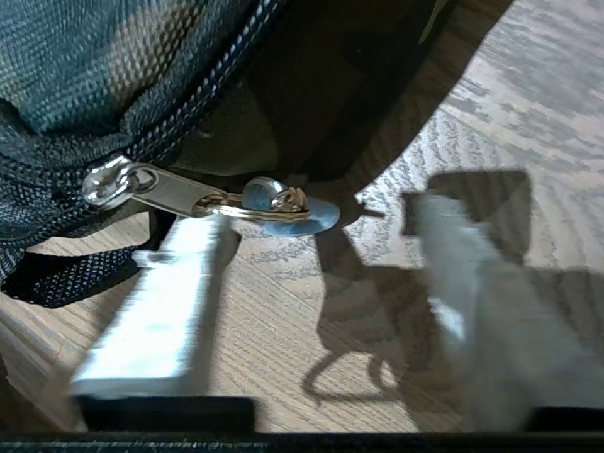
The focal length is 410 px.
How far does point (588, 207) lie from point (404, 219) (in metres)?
0.099

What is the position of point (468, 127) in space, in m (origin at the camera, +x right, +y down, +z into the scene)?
(0.093, -0.056, 0.230)

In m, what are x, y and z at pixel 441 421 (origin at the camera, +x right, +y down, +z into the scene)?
(0.087, 0.122, 0.254)

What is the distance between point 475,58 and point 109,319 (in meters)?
0.300

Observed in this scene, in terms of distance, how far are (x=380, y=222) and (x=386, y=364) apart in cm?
9.1

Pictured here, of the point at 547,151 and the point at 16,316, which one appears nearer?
the point at 547,151

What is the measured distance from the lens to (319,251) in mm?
258

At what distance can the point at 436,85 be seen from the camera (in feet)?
0.748

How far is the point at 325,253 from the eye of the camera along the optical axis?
258 millimetres

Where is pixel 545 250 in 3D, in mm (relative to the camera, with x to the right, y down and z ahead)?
(138, 13, 233)

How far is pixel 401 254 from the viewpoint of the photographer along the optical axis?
25.0cm

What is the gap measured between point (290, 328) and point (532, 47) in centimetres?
21.5

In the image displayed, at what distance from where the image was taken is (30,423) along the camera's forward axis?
1.076 ft

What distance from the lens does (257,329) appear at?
0.276 meters

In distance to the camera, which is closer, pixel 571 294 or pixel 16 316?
pixel 571 294

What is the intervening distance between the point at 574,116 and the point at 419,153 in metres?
0.083

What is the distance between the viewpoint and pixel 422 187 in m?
0.241

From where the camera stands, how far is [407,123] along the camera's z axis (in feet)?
0.769

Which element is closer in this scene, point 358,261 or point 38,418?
point 358,261

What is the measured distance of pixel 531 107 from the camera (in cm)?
22.5

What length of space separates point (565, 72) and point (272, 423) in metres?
0.278
